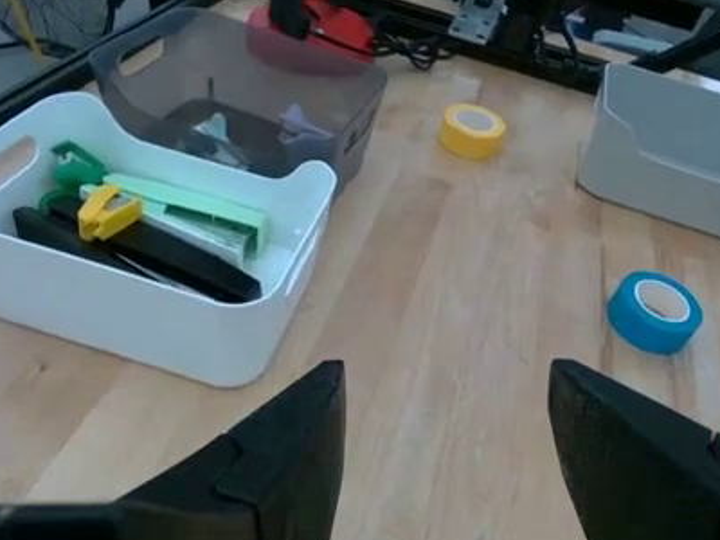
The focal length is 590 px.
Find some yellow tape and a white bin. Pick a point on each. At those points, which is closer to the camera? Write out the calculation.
Yellow tape: pixel (472, 128), depth: about 55.8 cm
White bin: pixel (184, 333), depth: about 30.1 cm
Depths: 30.1 < 55.8
Answer: white bin
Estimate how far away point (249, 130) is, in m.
0.52
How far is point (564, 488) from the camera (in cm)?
33.2
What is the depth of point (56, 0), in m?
1.94
